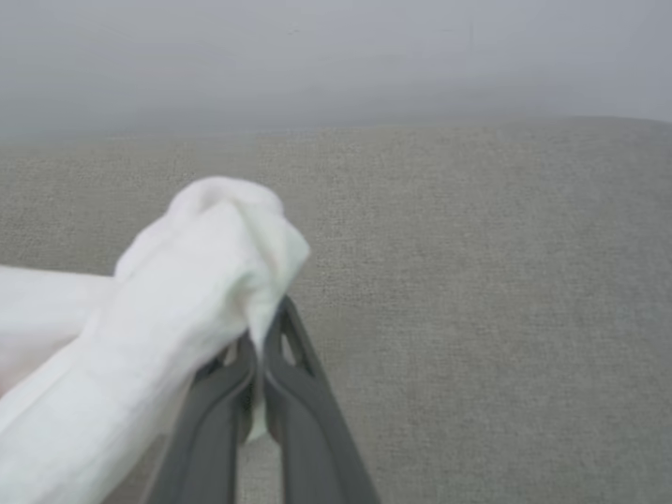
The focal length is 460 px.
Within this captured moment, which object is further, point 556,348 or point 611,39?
point 611,39

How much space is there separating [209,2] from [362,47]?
15.0cm

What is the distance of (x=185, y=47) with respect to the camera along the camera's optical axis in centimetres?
44.2

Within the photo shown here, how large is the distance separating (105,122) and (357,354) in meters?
0.44

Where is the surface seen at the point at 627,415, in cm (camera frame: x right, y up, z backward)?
(14.5, -8.2, -24.8)

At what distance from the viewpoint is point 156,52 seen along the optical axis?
443mm

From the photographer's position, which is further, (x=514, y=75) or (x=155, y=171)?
(x=514, y=75)

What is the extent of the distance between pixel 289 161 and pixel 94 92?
0.29 meters

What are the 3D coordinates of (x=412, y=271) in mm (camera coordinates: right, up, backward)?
(44, -11, -281)

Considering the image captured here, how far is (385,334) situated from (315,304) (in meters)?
0.04

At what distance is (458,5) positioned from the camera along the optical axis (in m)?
0.43

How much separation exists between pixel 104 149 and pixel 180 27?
0.521 ft

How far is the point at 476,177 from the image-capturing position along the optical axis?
0.33 metres

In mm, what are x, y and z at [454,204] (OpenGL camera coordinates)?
(73, 30, -310)

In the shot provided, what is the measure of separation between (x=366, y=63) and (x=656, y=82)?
0.961ft

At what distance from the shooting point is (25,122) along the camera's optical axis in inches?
19.68

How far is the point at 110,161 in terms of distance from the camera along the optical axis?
330mm

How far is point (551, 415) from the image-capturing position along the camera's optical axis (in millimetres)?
244

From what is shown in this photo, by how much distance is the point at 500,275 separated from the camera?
0.28 metres

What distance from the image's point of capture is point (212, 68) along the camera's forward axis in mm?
465

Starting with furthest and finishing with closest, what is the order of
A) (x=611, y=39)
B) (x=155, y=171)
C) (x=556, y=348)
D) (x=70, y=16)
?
(x=611, y=39), (x=70, y=16), (x=155, y=171), (x=556, y=348)

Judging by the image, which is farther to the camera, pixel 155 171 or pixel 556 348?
pixel 155 171

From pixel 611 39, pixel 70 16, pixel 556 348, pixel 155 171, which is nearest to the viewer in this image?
pixel 556 348
